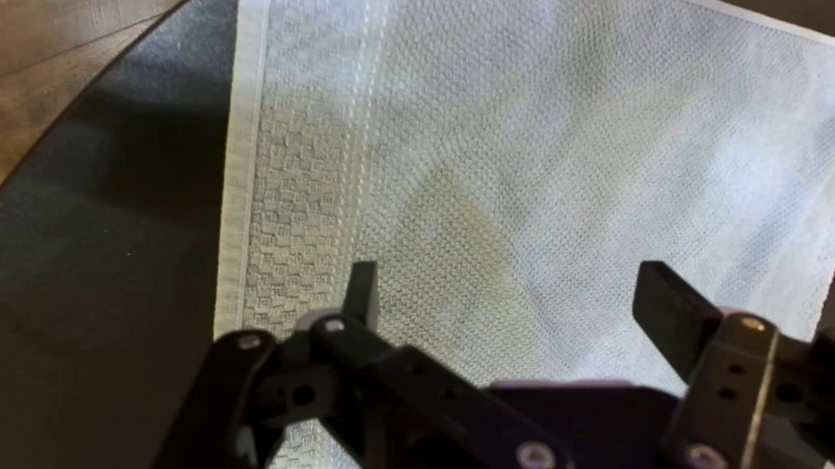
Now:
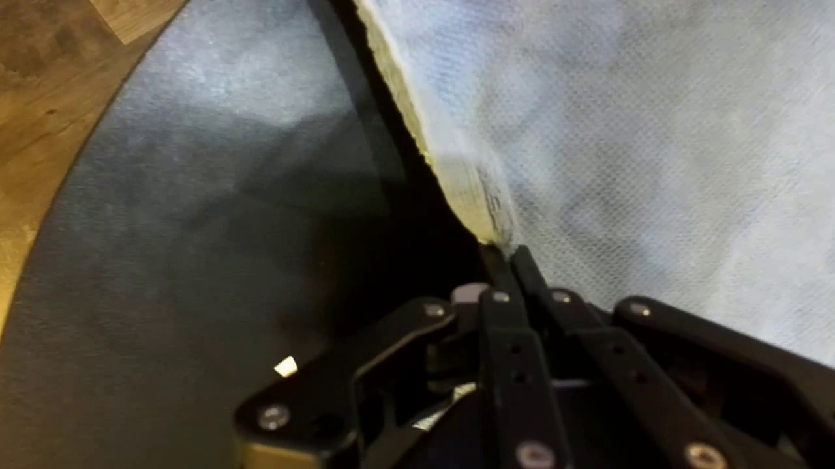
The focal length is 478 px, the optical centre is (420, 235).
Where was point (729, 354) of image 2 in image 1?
on the gripper
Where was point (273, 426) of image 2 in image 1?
on the gripper
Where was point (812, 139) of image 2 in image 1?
[718, 212]
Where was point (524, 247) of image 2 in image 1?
on the gripper
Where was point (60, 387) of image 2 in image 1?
out of view
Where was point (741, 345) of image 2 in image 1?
on the gripper
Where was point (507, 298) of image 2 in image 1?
on the gripper
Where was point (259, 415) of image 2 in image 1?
on the gripper
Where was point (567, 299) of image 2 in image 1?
on the gripper
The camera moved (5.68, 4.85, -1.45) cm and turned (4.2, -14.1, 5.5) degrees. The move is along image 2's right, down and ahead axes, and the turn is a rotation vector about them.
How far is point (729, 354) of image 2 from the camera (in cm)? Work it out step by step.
In image 1: it moves with the camera, so can't triangulate
Depth by eye ≈ 10.3 cm
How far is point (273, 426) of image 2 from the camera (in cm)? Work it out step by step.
In image 1: it moves with the camera, so can't triangulate
Depth by eye ≈ 8.3 cm
